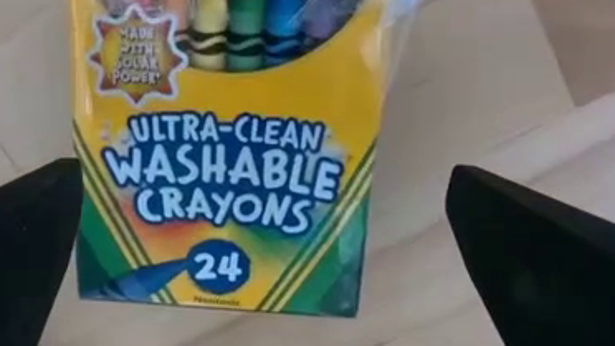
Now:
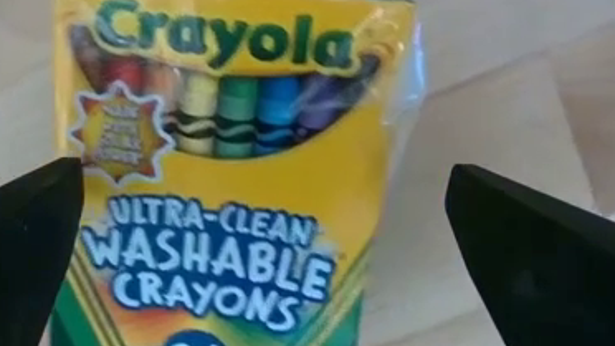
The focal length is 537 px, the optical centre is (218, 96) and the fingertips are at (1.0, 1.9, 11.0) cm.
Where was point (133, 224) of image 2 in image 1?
[152, 141]
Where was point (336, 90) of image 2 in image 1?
out of view
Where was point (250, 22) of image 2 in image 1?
out of view
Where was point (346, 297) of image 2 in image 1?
[354, 195]
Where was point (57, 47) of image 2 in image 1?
out of view
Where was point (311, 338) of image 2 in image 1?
[323, 238]
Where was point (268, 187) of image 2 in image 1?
[278, 97]
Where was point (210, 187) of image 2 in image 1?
[224, 101]
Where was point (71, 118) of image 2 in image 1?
[89, 43]
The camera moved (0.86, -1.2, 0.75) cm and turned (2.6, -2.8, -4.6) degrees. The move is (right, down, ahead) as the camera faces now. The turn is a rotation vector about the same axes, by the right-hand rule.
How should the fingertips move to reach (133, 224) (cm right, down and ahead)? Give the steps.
In image 1: (152, 141)
Lens distortion: small
Corrected for the turn = (152, 141) rotated by (-2.6, 2.8, 4.6) degrees = (174, 161)
Shift in y = 161 - 224 = -63 px
Pixels from centre = 161 - 96 = 65 px
Depth = (focal length * move down - pixels from centre * move ahead) / shift = (537 * (-1.2) - 65 * 0.75) / (-63) = (-644.4 - 48.75) / (-63) = -693.15 / (-63) = 11.0 cm
Right of the camera = (x - centre x) * depth / focal length = (133 - 218) * 11.0 / 537 = -1.7 cm
Down from the camera = (y - centre y) * depth / focal length = (224 - 96) * 11.0 / 537 = 2.6 cm
Offset = (right, down, depth) - fingertips = (-1.7, 2.6, 11.0) - (1.0, 1.9, 11.0) = (-2.7, 0.7, 0.0) cm
Between the fingers? maybe
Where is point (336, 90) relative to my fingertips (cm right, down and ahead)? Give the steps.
In image 1: out of view, so can't triangulate
Estimated depth ≈ 10.5 cm
Right of the camera = (x - centre x) * depth / focal length = (336 - 218) * 10.5 / 537 = 2.3 cm
Down from the camera = (y - centre y) * depth / focal length = (90 - 96) * 10.5 / 537 = -0.1 cm
Offset = (right, down, depth) - fingertips = (2.3, -0.1, 10.5) - (1.0, 1.9, 11.0) = (1.3, -2.0, -0.5) cm
Between the fingers? no
